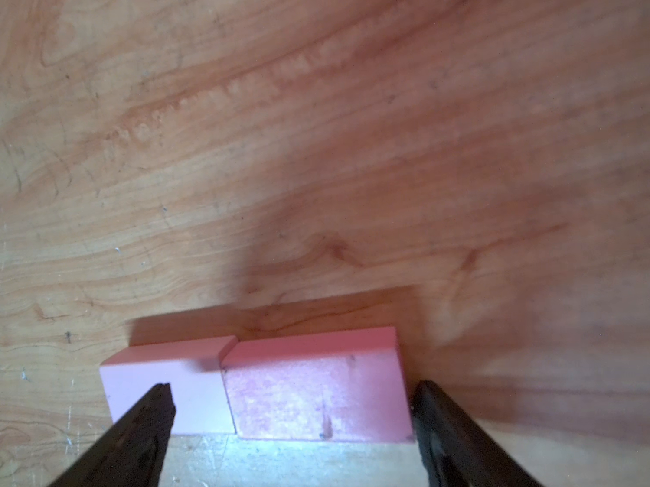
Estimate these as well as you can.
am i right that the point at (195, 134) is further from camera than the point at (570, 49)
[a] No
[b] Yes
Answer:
b
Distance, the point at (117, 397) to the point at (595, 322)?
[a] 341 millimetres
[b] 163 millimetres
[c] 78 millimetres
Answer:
b
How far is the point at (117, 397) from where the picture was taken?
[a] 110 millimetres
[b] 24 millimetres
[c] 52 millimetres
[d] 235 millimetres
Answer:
a
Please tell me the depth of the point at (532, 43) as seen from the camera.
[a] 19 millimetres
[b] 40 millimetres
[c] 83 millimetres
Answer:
c
